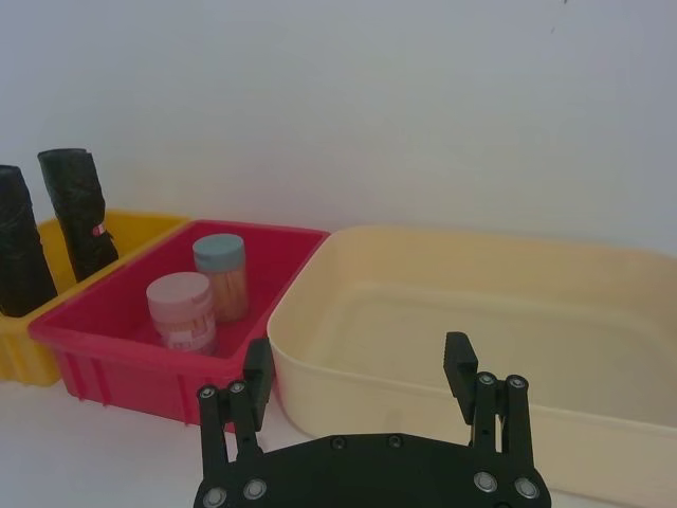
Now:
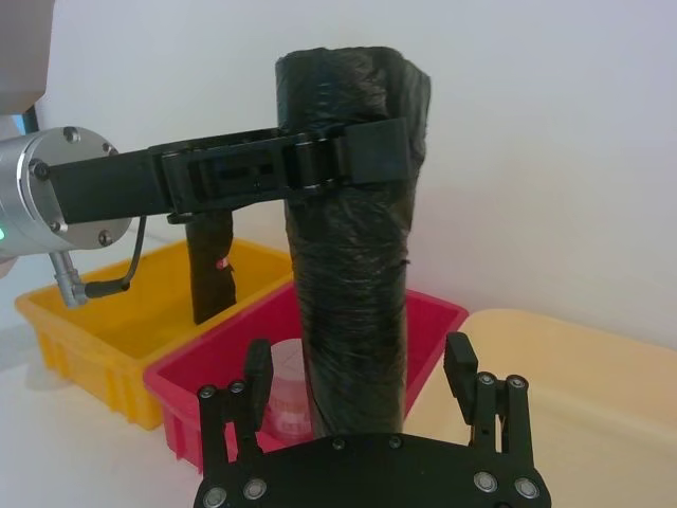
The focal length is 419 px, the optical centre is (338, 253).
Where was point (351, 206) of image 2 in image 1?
moved
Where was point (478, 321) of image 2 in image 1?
[339, 238]
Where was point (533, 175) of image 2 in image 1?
[367, 109]
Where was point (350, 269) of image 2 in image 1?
moved
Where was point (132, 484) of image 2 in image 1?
[38, 428]
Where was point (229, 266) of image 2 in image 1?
[105, 232]
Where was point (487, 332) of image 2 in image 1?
[349, 248]
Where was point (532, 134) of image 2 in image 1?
[360, 74]
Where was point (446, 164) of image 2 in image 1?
[296, 110]
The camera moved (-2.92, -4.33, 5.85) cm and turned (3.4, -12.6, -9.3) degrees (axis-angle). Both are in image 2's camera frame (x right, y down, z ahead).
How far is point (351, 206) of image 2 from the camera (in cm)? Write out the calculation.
In image 1: it moved, so can't triangulate
Depth ≈ 12.9 cm
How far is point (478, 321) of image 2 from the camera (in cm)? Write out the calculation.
In image 1: (339, 238)
Lens distortion: small
Without the rotation = (339, 238) rotated by (-3.4, 12.6, 9.3) degrees = (433, 271)
Parallax in y = 271 - 321 = -50 px
Pixels from centre = 271 - 253 = 18 px
Depth = (focal length * move down - pixels from centre * move ahead) / parallax = (419 * (-4.33) - 18 * 5.85) / (-50) = (-1814.27 - 105.3) / (-50) = -1919.57 / (-50) = 38.4 cm
